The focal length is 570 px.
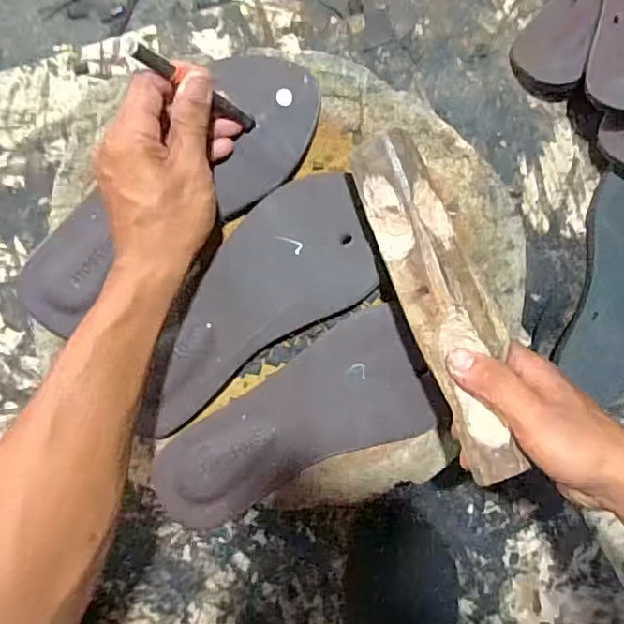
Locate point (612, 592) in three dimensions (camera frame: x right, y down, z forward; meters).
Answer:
(0.282, 0.263, 0.520)

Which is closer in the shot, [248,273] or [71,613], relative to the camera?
[71,613]

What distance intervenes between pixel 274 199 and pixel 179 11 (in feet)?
0.71

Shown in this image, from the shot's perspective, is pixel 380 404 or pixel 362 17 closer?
pixel 380 404

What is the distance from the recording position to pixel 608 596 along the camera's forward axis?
521 millimetres

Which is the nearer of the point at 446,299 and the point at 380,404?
the point at 446,299

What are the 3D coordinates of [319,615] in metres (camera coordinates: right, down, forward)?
(0.009, 0.270, 0.524)

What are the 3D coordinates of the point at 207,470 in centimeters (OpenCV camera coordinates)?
(-7.3, 11.3, 42.5)

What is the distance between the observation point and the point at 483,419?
1.176ft

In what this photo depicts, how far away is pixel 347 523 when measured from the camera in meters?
0.53

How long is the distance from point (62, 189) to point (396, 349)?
0.28 m

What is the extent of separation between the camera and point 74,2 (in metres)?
0.51

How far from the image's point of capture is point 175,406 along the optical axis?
424mm

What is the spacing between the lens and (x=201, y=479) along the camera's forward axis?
0.42 metres

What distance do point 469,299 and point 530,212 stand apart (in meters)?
0.18

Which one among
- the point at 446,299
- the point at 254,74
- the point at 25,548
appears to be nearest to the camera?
the point at 25,548

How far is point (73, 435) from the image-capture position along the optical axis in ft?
1.06

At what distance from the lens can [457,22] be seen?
1.630 feet

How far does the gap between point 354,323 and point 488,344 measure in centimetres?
10.7

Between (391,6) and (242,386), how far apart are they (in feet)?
1.16

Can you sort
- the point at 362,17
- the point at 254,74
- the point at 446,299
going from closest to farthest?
1. the point at 446,299
2. the point at 254,74
3. the point at 362,17

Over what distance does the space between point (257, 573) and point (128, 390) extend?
259 millimetres

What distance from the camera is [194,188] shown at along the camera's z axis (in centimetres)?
36.2
